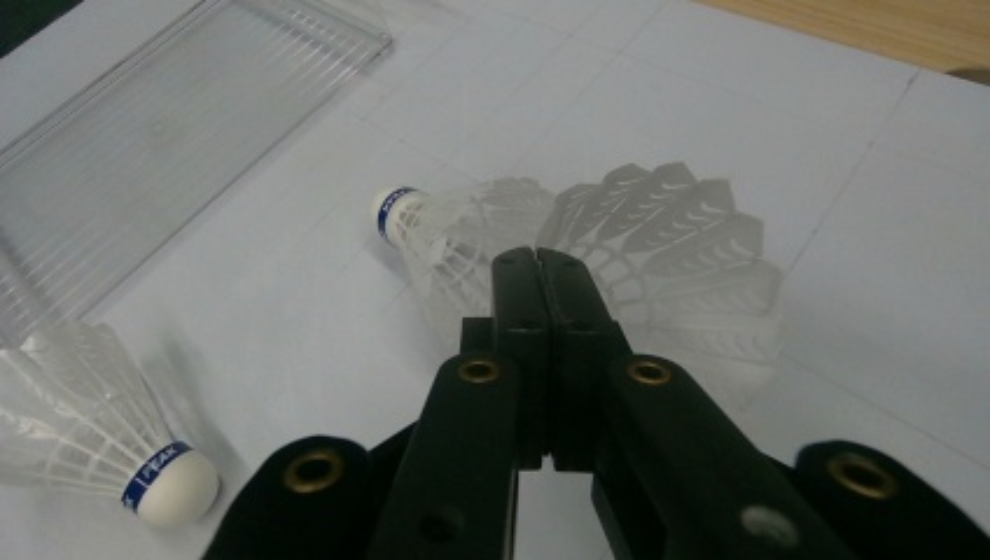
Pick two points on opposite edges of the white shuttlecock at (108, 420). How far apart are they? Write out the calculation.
True size ≈ 4.9 cm
Opposite edges: (89, 492), (127, 355)
Apparent size = √((127 − 89)² + (492 − 355)²) = 142 px
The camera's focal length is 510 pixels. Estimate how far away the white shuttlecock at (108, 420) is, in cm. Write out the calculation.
Distance = focal length × true size / apparent size = 510 × 4.9 / 142 = 17.6 cm
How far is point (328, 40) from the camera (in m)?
0.306
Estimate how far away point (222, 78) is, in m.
0.307
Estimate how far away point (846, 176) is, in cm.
20.3
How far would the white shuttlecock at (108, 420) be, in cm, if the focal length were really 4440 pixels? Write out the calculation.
Distance = focal length × true size / apparent size = 4440 × 4.9 / 142 = 153.2 cm
